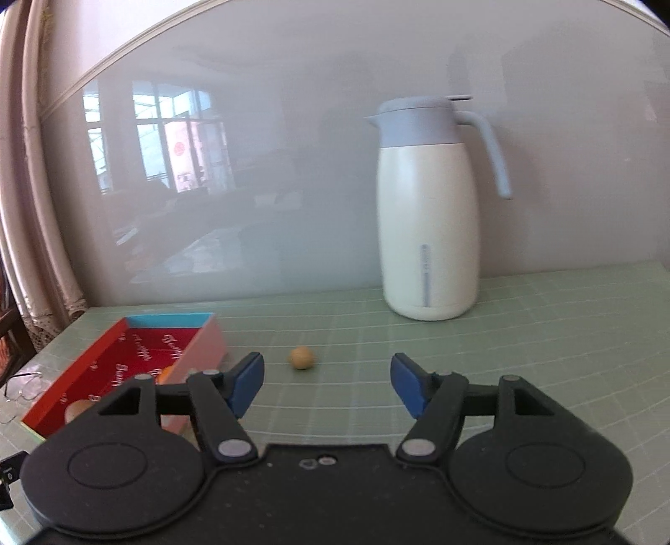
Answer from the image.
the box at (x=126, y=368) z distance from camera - 360 millimeters
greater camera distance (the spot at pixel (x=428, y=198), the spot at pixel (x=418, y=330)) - The spot at pixel (x=418, y=330)
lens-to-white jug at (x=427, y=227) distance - 323 millimeters
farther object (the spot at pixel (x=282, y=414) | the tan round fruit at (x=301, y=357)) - The tan round fruit at (x=301, y=357)
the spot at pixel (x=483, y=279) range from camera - 443 millimeters
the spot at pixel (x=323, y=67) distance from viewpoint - 380 millimeters
